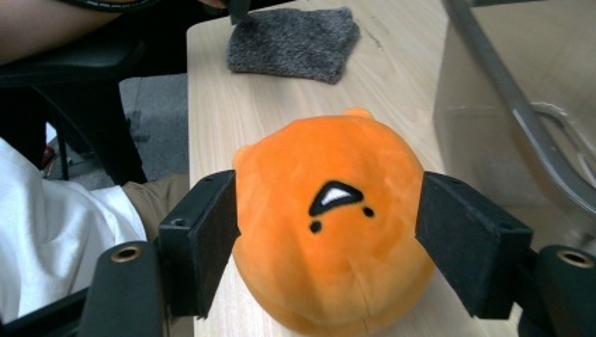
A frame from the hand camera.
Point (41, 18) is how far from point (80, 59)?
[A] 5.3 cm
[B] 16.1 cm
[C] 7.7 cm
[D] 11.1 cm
[A] 5.3 cm
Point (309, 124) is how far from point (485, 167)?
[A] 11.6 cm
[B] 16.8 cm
[A] 11.6 cm
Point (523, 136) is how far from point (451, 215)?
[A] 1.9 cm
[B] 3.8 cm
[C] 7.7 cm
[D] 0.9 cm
[C] 7.7 cm
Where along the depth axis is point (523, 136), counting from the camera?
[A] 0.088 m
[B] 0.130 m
[B] 0.130 m
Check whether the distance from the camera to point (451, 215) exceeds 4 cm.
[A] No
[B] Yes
[B] Yes
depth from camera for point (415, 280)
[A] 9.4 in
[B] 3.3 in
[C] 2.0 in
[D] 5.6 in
[D] 5.6 in
